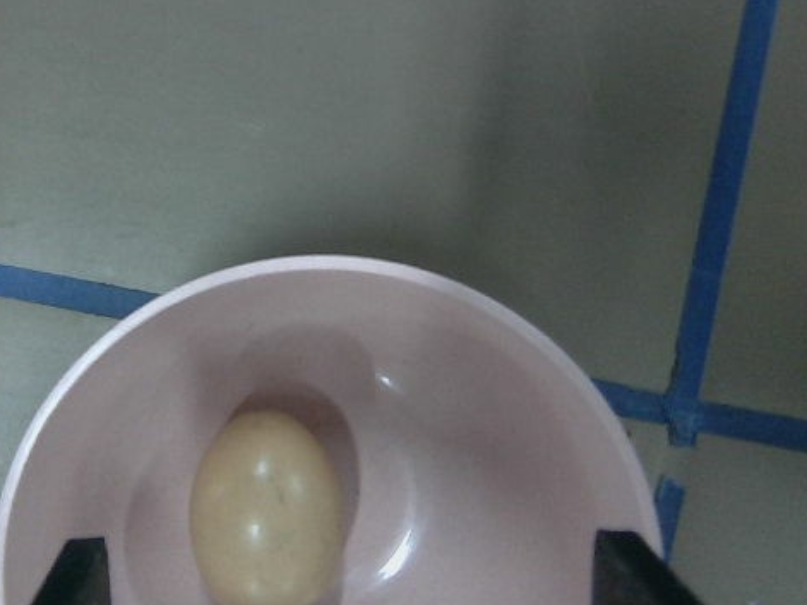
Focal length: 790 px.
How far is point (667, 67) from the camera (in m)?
0.238
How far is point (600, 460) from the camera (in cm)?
18.1
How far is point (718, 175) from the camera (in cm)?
24.0
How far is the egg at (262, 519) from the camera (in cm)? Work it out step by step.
Actual size ~ 4.0 cm
Edges: (191, 519), (341, 519)
Size in pixels = 341 - 191 = 150 px
Depth = focal length * actual size / size in pixels = 790 * 4.0 / 150 = 21.1 cm
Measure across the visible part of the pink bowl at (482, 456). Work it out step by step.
Actual size ~ 13.8 cm
Edges: (11, 468), (639, 468)
Size in pixels = 639 - 11 = 628 px
